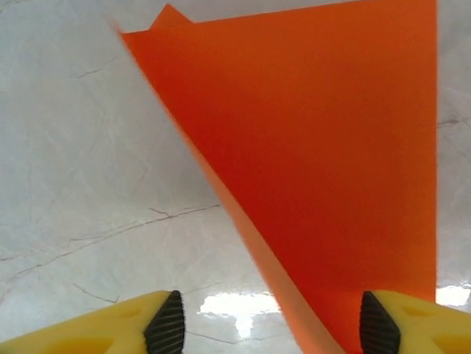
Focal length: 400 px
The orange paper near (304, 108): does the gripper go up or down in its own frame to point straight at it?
The gripper should go up.
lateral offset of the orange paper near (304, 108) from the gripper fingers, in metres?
Looks like 0.011 m to the right.
